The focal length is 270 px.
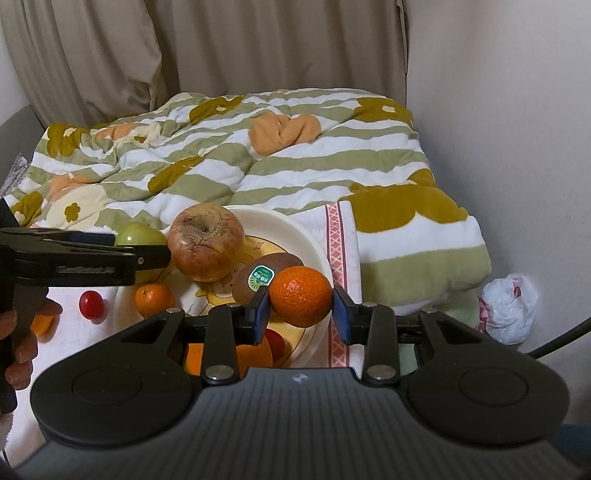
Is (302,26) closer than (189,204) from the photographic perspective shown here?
No

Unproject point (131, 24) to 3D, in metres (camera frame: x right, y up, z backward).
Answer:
(-0.754, 0.909, -0.810)

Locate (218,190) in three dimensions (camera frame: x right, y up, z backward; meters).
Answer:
(-0.192, 0.088, -0.638)

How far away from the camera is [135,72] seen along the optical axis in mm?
977

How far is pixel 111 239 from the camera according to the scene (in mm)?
213

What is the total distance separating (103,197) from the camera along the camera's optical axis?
681 millimetres

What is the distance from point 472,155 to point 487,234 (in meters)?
0.227

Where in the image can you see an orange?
[41, 325]

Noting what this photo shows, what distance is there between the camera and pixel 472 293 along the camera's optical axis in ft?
1.474

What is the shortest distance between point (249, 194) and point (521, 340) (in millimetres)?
730

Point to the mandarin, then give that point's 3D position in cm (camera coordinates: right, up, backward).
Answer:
(299, 295), at (0.0, -3.2, -12.6)

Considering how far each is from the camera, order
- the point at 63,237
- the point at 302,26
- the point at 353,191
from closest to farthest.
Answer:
the point at 63,237 < the point at 353,191 < the point at 302,26

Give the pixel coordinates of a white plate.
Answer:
(296, 229)

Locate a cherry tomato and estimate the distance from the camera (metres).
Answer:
(91, 304), 0.227 metres

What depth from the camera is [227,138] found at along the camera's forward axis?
746mm

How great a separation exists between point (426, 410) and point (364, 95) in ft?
3.692

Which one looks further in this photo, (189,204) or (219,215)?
(189,204)

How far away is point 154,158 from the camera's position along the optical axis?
2.592 feet

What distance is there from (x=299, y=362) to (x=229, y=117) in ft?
3.185

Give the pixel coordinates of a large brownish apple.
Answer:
(206, 246)

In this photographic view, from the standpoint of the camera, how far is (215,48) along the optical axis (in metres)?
1.077

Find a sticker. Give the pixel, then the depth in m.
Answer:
[259, 277], 0.207 m

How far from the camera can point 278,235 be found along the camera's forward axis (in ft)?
0.890
